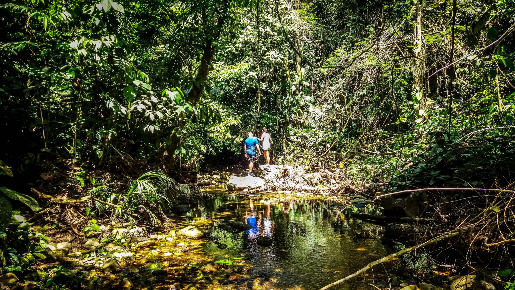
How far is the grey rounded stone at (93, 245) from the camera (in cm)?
319.7
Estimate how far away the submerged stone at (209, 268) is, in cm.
271.7
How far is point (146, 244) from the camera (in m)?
3.430
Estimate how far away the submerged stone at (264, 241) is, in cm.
352.7
